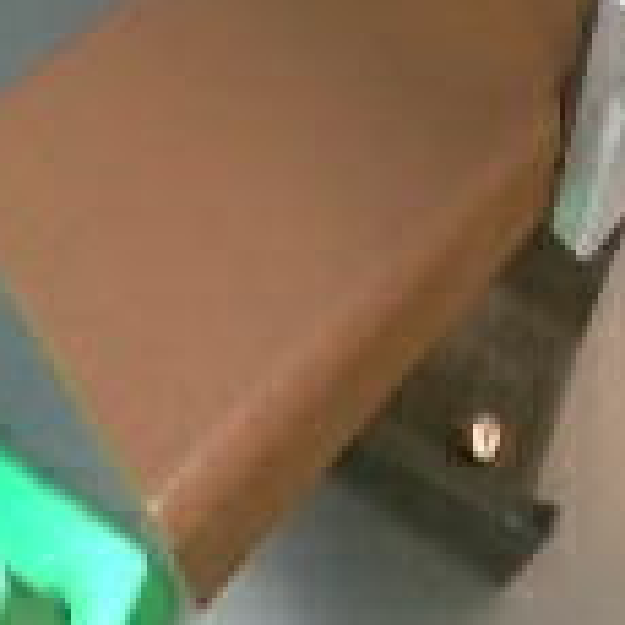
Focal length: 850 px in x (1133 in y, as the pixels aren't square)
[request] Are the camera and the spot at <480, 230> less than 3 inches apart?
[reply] Nope.
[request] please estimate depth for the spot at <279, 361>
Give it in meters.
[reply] About 0.113 meters.
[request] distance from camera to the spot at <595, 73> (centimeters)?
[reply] About 11.8 centimeters.
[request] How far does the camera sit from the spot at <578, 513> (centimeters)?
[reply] About 30.5 centimeters.
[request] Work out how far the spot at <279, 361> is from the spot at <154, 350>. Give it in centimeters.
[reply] About 1.6 centimeters.
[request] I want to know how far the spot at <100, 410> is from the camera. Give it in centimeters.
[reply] About 11.0 centimeters.
